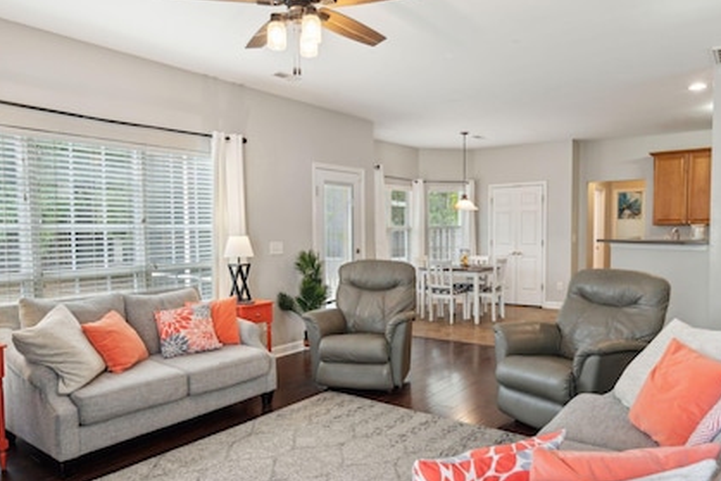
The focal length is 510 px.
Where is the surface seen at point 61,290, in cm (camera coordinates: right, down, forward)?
(-222, 36, 392)

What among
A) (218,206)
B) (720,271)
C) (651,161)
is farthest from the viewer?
(651,161)

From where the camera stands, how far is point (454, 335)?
6.21 m

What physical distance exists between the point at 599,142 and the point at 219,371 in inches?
277

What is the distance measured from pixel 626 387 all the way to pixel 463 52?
2.70 metres

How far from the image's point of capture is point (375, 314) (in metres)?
4.47

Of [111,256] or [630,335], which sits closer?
[630,335]

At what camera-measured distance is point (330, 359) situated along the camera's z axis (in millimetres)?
4146

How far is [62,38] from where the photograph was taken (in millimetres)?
3806

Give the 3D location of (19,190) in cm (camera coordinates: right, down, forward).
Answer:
(-236, -36, 366)

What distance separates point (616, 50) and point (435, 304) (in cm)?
474

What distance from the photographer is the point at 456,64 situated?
4250 millimetres

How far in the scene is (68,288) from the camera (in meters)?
3.96

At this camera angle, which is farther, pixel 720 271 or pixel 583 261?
pixel 583 261

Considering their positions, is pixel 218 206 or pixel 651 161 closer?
pixel 218 206

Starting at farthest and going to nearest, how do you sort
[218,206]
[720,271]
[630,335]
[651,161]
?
[651,161]
[218,206]
[720,271]
[630,335]

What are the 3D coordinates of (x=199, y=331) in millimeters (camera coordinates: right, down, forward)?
(-1144, 648, 3733)

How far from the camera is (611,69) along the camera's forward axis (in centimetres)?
432

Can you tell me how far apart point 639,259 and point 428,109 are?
9.27ft

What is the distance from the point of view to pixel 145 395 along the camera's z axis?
3.14m

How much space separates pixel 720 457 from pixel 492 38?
3.12 m

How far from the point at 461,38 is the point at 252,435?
121 inches

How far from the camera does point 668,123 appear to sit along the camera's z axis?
6516mm
